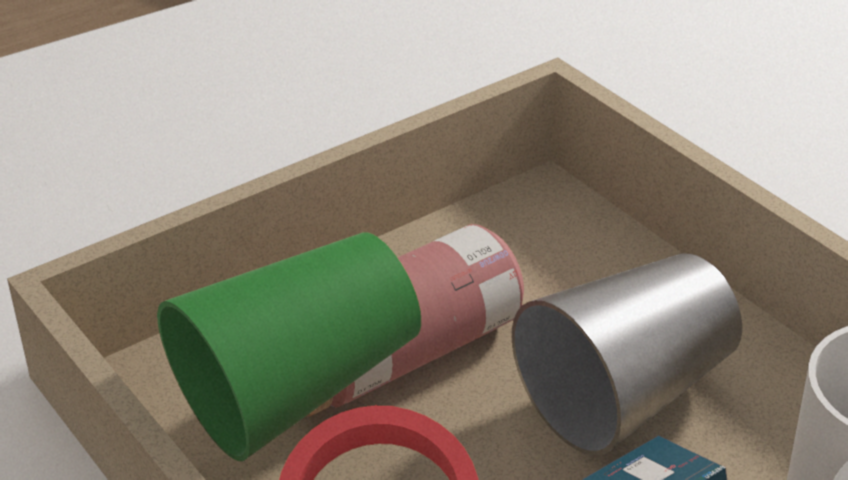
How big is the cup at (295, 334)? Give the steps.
True size ≈ 13.5 cm
Edge pixels: (182, 391), (409, 278)
Size in pixels = sqrt((409 - 182)^2 + (391 - 278)^2) = 254 px
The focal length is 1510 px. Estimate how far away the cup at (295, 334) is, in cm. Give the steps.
Distance from the camera = focal length * true size / size in pixels = 1510 * 13.5 / 254 = 80.3 cm
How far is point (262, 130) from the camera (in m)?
1.09
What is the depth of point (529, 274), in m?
0.95
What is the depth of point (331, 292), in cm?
75.3
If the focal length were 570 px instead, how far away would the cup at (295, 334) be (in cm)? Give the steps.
Distance from the camera = focal length * true size / size in pixels = 570 * 13.5 / 254 = 30.3 cm
